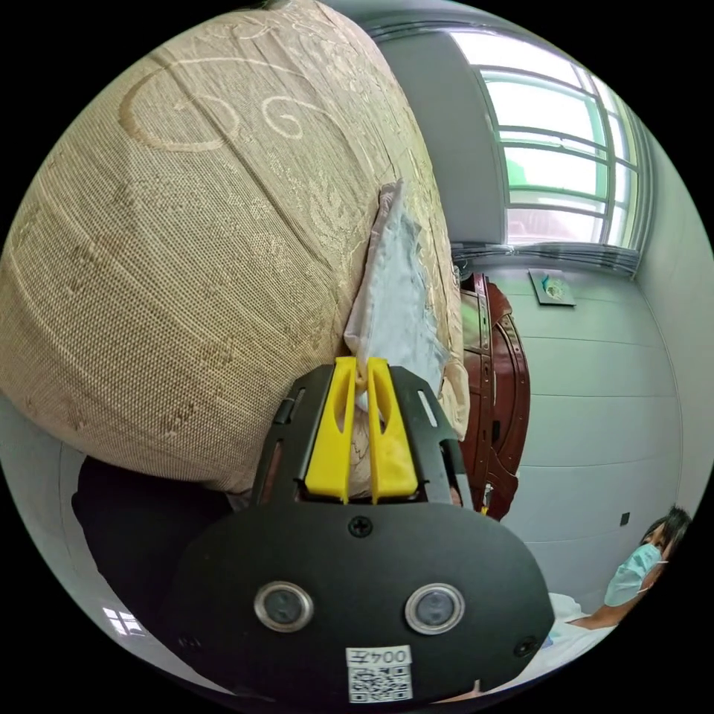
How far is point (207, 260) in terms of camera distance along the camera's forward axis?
152 millimetres

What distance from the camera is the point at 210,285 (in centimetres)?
16.0

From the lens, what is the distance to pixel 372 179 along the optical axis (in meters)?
0.46

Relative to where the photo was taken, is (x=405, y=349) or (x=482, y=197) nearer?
(x=405, y=349)

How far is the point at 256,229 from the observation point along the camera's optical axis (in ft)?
0.65

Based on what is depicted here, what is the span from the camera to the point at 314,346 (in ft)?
1.01

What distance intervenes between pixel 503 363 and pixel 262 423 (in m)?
3.50

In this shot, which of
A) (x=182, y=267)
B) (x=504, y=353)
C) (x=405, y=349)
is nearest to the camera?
(x=182, y=267)

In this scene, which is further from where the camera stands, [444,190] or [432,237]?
[444,190]

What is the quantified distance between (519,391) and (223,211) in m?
3.53

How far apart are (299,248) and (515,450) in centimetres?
331.6

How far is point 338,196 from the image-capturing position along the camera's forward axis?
343 millimetres

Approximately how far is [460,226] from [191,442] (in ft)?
16.29

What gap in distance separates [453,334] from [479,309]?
119.8 centimetres

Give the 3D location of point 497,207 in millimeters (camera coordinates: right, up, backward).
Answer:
(2673, 3035, -2860)

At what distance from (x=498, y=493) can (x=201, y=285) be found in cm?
332.3

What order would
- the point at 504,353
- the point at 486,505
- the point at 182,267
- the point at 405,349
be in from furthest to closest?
1. the point at 504,353
2. the point at 486,505
3. the point at 405,349
4. the point at 182,267

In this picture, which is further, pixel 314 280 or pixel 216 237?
pixel 314 280

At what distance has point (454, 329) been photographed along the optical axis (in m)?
2.67

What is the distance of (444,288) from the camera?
6.193ft

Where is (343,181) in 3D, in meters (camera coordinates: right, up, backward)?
(-0.034, 0.391, -0.349)

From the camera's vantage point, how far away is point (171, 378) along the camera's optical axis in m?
0.14

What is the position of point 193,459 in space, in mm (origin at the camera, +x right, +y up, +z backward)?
(-168, -96, -161)
